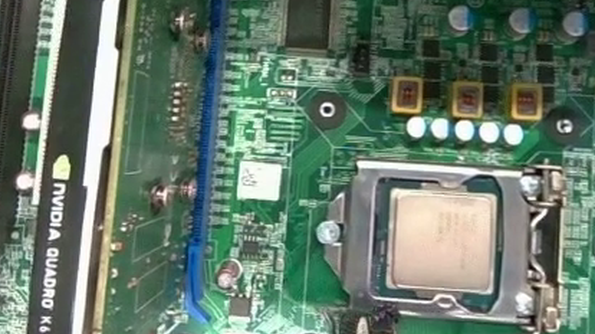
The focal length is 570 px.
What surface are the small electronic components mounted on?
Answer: They are mounted on a green circuit board.
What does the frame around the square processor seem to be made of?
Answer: It seems to be made of shiny silver metal.
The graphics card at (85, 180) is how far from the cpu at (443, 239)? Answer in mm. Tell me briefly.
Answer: Best guess: 106 millimeters.
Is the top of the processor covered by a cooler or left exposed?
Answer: The top of the processor is exposed, with no cooler on it.
